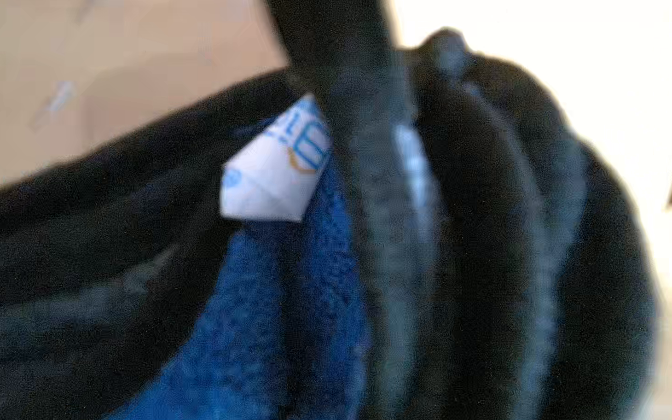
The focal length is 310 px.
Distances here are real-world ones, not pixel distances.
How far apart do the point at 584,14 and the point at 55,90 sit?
200mm

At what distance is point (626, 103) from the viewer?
16.8 cm

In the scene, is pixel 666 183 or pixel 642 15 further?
pixel 666 183

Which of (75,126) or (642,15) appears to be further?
(642,15)

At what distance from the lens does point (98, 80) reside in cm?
7.6

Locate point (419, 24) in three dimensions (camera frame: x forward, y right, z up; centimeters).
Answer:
(11.5, 2.8, 6.1)

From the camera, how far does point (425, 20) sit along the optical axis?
0.380 feet

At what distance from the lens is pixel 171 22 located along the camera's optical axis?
82mm

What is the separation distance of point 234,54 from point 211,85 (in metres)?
0.011

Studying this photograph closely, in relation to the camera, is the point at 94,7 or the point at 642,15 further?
the point at 642,15

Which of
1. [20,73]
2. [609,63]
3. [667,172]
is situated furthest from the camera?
[667,172]

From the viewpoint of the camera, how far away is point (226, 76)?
8.9 cm

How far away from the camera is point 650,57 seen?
171 mm

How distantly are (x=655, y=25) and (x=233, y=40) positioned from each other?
0.669ft

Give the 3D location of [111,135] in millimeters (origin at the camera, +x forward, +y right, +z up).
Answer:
(78, -61, 19)

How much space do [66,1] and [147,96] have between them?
26mm

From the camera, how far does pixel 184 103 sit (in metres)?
0.085

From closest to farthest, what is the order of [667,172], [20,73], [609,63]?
[20,73] → [609,63] → [667,172]

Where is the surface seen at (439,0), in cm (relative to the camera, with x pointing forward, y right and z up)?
(11.7, 3.6, 6.9)

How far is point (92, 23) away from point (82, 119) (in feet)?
0.074

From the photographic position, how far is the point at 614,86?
0.162 m

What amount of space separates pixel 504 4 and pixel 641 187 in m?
0.126

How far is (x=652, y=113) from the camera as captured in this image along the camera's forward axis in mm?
178
